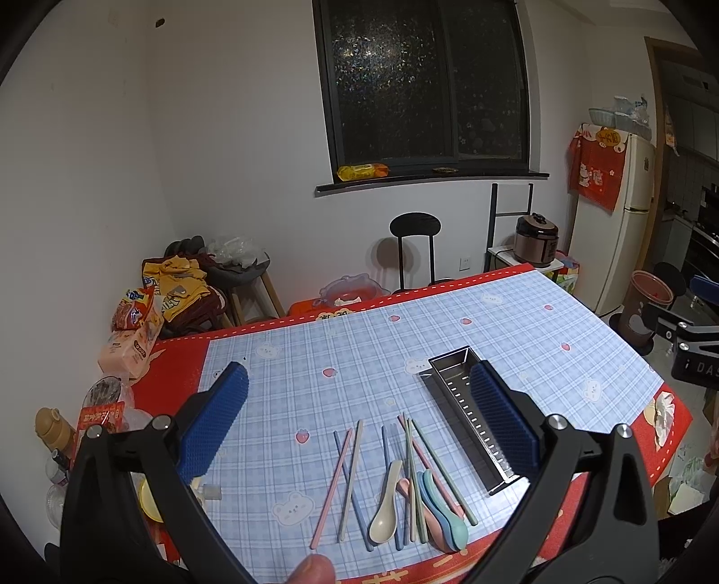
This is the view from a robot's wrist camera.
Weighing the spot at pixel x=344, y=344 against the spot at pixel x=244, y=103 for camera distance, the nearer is the spot at pixel x=344, y=344.
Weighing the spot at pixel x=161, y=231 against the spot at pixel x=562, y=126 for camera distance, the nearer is the spot at pixel x=161, y=231.
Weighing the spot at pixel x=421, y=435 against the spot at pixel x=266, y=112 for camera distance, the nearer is the spot at pixel x=421, y=435.
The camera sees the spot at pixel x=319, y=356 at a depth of 24 in.
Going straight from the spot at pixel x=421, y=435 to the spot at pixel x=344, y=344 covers 11 in.
